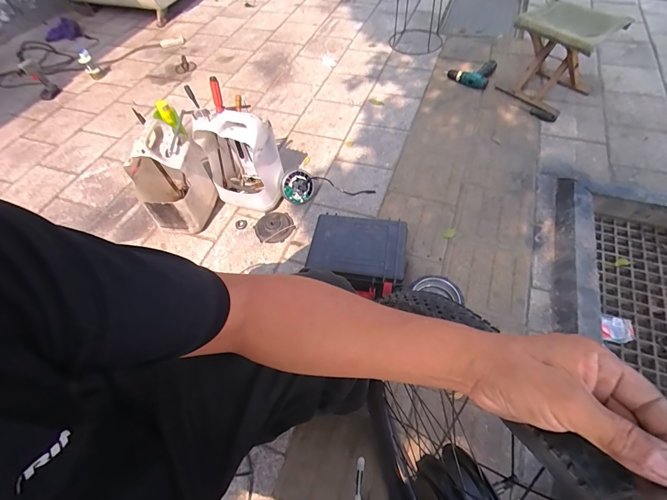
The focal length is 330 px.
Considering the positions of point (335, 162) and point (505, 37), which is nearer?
point (335, 162)

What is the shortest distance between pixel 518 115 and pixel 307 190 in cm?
94.3

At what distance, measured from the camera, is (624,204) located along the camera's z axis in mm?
1073

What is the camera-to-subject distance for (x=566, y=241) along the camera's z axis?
997mm

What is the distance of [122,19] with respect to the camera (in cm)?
204.1

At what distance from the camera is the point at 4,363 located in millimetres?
177

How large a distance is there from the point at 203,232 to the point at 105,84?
120.4 centimetres

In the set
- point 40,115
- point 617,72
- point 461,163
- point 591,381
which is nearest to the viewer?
point 591,381

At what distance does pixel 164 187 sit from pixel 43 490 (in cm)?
111.2

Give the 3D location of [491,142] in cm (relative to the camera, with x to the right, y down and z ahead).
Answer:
(61.4, -41.9, 128.1)

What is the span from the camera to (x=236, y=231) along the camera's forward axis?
115.1cm

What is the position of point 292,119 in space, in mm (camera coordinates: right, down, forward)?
(-181, -572, 1456)

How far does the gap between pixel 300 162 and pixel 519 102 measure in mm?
966

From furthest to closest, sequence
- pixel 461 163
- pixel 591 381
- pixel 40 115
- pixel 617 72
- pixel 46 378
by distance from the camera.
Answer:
pixel 40 115 → pixel 617 72 → pixel 461 163 → pixel 591 381 → pixel 46 378

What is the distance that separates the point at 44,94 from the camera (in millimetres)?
1647

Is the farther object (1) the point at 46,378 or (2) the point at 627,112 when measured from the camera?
(2) the point at 627,112

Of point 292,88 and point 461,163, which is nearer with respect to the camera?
point 461,163

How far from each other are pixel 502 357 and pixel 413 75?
1.63m

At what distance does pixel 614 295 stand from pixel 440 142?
766 mm

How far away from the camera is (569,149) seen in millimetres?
1233

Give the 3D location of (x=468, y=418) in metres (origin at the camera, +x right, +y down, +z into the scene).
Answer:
(0.325, 0.407, 0.790)

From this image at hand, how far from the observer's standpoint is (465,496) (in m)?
0.42

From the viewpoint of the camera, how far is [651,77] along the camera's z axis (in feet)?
4.54
